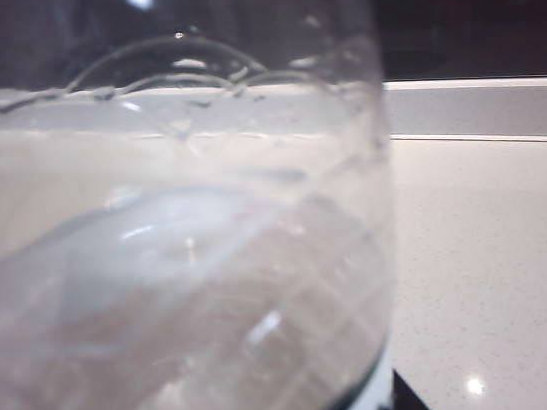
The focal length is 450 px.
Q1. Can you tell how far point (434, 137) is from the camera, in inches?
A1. Around 18.1 in.

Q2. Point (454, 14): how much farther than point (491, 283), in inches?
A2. It's 6.5 in farther away.

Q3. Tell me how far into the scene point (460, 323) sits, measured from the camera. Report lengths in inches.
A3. That's 9.2 in.

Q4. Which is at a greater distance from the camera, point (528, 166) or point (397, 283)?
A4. Point (528, 166), I'd say.

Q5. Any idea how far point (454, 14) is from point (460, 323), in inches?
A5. Estimated: 12.4 in.

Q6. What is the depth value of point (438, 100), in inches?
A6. It's 17.5 in away.

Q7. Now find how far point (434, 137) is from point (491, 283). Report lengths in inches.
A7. It comes to 9.3 in.

